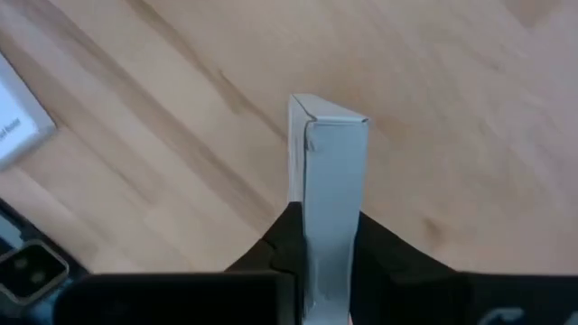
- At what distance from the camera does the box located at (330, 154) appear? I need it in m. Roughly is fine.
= 0.07
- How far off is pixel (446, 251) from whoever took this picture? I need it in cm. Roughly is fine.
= 20
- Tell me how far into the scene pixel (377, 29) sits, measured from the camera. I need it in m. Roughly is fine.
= 0.17
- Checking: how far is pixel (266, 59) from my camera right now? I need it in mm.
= 185
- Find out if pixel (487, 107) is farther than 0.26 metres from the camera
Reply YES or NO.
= NO
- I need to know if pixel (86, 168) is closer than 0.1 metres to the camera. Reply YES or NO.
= NO
